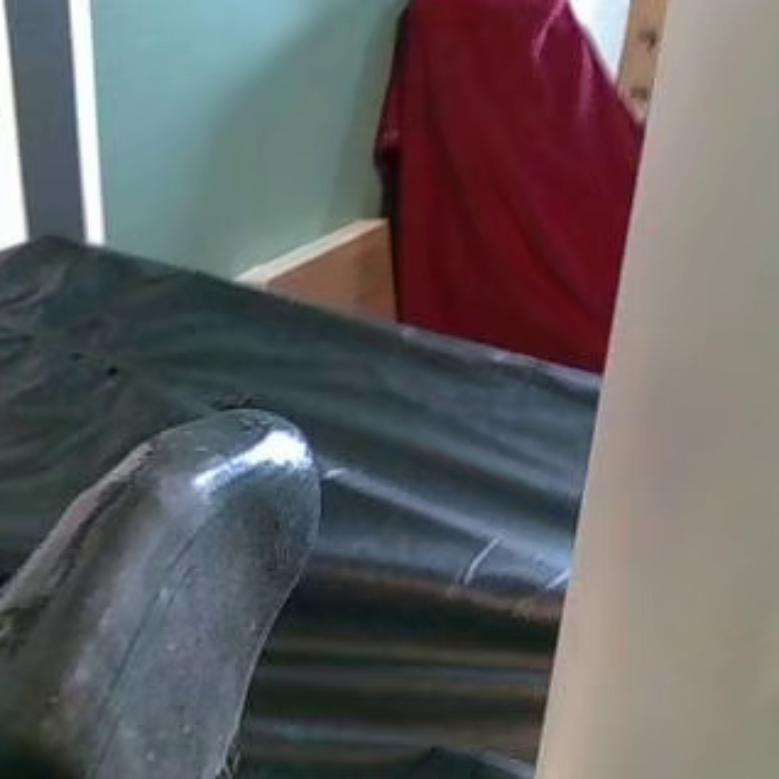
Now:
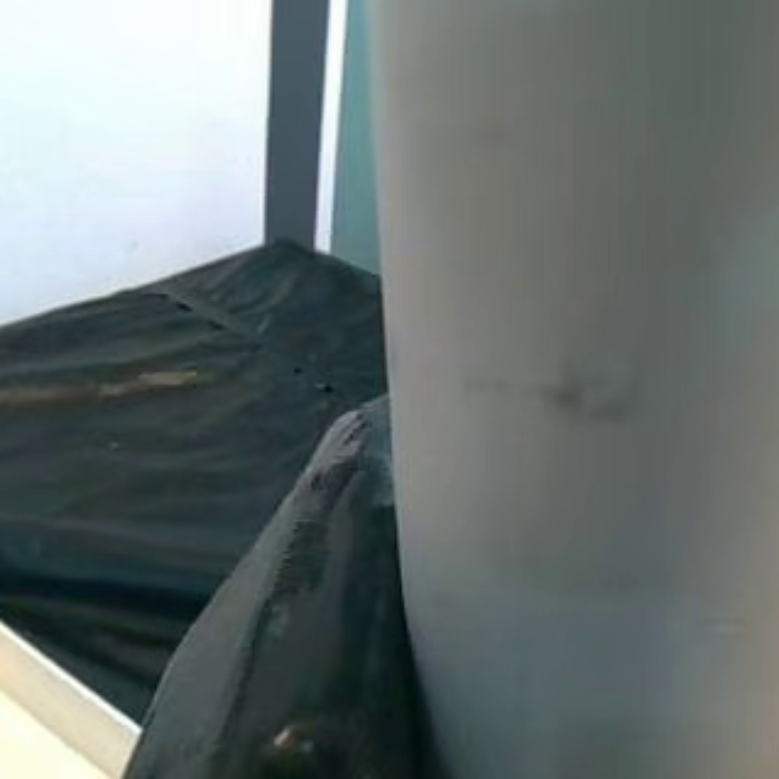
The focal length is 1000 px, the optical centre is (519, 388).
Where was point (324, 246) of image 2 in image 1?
[97, 237]
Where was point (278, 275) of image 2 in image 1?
[46, 268]
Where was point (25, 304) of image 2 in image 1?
out of view
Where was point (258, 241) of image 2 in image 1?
[20, 238]
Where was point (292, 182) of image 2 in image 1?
[51, 172]
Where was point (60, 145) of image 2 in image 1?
out of view
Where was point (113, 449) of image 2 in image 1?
out of view
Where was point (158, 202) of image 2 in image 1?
out of view
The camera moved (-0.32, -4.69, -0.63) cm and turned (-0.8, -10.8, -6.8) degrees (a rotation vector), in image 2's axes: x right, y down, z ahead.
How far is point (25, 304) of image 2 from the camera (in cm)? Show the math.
In image 1: out of view, so can't triangulate
Estimated depth ≈ 74.0 cm
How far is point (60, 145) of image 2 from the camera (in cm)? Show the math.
In image 1: out of view, so can't triangulate
Estimated depth ≈ 72.6 cm
